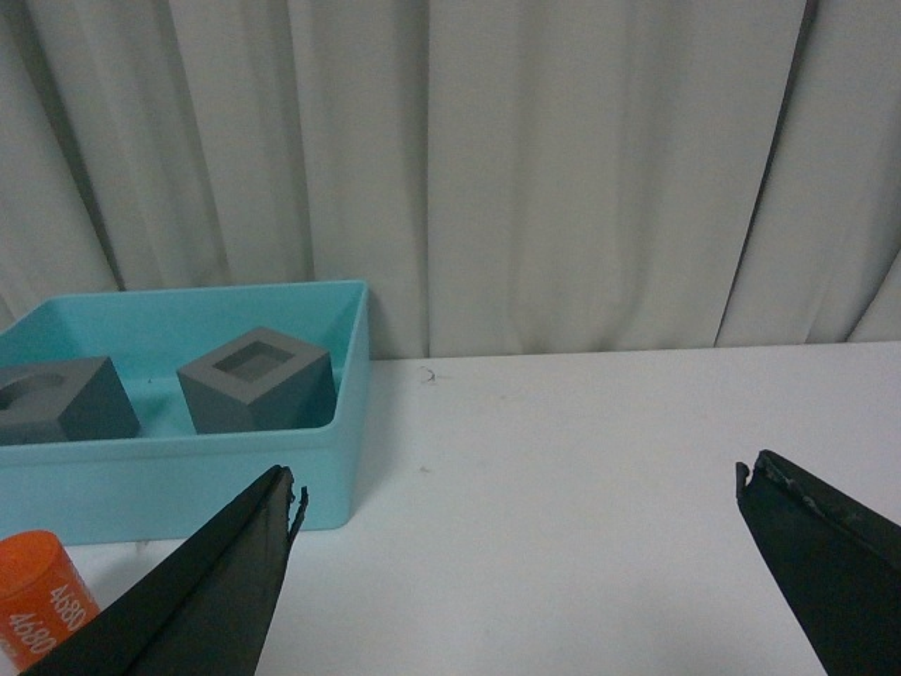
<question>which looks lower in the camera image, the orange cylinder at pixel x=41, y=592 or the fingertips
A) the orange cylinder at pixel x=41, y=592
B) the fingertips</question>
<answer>A</answer>
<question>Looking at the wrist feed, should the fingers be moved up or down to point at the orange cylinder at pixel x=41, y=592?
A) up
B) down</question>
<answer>B</answer>
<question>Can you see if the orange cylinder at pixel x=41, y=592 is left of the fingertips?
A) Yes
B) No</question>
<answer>A</answer>
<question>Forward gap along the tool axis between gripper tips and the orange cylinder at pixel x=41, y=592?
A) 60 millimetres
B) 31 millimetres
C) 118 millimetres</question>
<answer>C</answer>
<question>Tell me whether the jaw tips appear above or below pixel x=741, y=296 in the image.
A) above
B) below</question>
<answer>B</answer>
